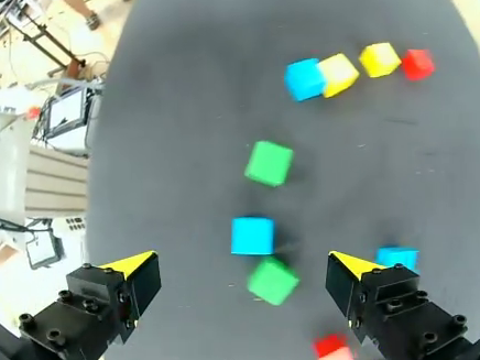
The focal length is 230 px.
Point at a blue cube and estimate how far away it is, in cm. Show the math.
Position in the image: (252, 235)
Edges: (231, 236), (274, 236)
Apparent size = 274 − 231 = 43 px
Physical size ≈ 3.4 cm
Distance from the camera = focal length × physical size / apparent size = 230 × 3.4 / 43 = 18.2 cm
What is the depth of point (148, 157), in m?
0.23
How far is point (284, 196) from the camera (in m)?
0.22
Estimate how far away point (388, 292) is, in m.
0.06
